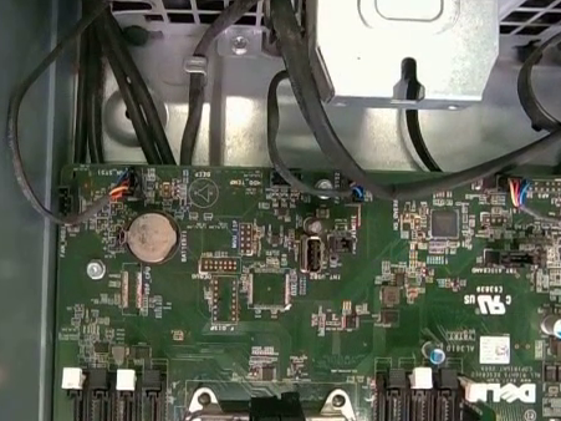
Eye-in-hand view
Report the depth value at the point at 269,409. Answer in inches.
5.7 inches
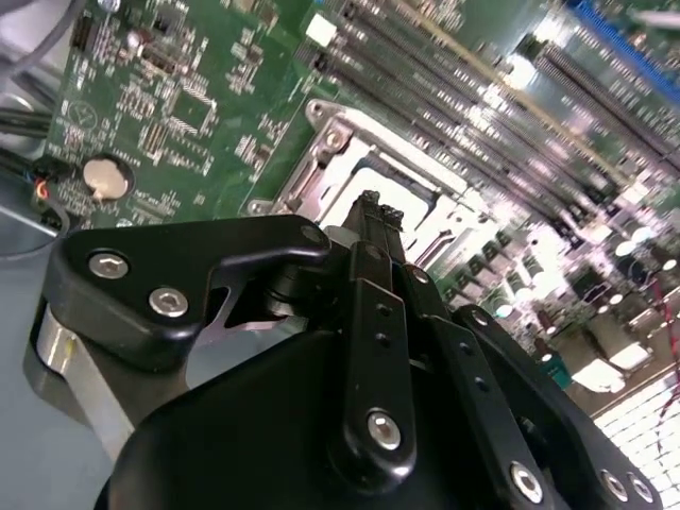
Report the depth value at the point at 186,50. Answer in inches.
6.6 inches
